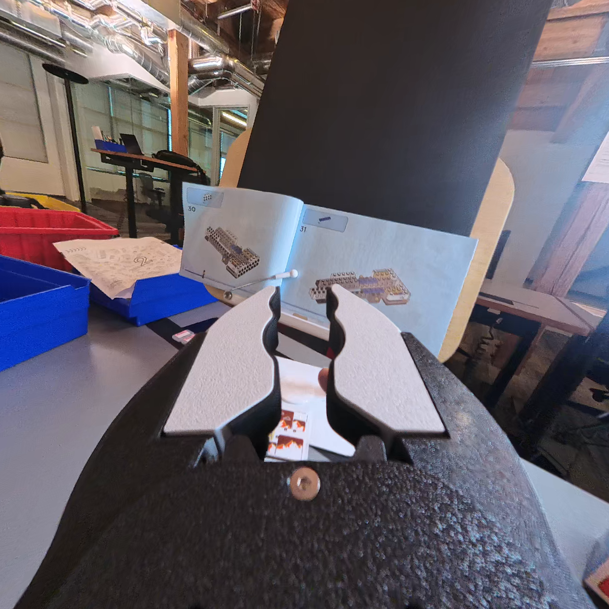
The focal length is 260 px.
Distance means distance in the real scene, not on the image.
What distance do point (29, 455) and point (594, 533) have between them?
62.3cm

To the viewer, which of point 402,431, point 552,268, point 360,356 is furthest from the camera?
point 552,268

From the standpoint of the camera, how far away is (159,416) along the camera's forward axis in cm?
6.5

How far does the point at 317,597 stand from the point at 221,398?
0.044 m

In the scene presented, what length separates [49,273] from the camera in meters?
0.439

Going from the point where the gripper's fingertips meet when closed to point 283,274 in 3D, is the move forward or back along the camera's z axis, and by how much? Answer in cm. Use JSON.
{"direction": "forward", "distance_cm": 15.9}

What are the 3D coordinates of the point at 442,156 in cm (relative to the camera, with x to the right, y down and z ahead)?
(14.2, -15.2, 26.3)

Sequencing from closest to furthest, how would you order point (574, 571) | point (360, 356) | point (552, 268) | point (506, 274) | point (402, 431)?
1. point (402, 431)
2. point (360, 356)
3. point (574, 571)
4. point (552, 268)
5. point (506, 274)

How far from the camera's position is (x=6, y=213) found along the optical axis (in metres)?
0.671

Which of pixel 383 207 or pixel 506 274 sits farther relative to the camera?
pixel 506 274

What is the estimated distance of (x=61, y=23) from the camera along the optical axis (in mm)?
3926

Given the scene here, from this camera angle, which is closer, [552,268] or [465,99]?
[465,99]

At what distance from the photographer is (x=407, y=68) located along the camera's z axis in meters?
0.275

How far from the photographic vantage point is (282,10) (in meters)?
3.466

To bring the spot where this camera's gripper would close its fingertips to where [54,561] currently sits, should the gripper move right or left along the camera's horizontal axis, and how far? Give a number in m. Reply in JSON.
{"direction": "left", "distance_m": 0.042}

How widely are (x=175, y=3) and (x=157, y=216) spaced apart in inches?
92.90

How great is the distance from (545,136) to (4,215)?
6022 millimetres

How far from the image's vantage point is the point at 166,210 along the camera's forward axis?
3481 millimetres

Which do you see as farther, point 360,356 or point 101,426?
point 101,426

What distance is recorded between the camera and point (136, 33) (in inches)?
142.38

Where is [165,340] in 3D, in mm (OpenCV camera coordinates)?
(-261, 68, 480)

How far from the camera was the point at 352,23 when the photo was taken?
292 millimetres

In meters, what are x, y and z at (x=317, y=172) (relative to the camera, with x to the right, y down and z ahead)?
(0.016, -0.157, 0.304)

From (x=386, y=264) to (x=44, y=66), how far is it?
4.967 meters

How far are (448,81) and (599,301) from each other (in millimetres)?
3012

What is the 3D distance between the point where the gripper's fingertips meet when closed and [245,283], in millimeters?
188

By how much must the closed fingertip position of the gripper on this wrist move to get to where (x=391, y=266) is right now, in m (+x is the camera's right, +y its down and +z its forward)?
(0.093, -0.032, 0.130)
